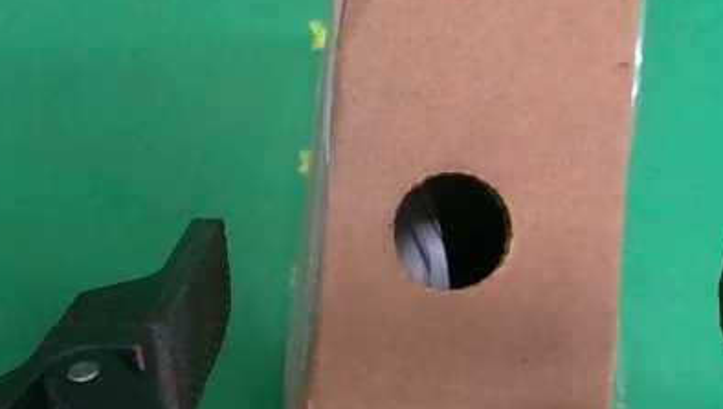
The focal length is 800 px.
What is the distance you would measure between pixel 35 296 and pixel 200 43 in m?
0.136

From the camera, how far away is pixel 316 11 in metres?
0.380

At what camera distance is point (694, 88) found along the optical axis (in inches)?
15.20

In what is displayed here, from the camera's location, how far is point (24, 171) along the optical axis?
1.230 feet

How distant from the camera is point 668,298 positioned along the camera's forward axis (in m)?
0.382

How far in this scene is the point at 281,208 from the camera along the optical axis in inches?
14.74

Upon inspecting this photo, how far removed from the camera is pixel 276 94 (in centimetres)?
37.8

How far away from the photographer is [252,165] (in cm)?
37.6

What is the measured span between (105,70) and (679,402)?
1.036ft

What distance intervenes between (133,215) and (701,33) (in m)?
0.289

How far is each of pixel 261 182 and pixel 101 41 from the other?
98mm

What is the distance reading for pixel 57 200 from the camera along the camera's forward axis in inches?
14.71

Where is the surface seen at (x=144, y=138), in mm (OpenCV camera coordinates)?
(-99, -30, 376)

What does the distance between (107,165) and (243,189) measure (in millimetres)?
62

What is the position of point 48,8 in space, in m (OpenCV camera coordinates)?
(-0.142, -0.090, 0.379)

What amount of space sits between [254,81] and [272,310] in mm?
107

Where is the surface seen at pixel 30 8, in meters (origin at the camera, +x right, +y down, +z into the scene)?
(-0.151, -0.090, 0.379)

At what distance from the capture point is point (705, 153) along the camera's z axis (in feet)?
1.262
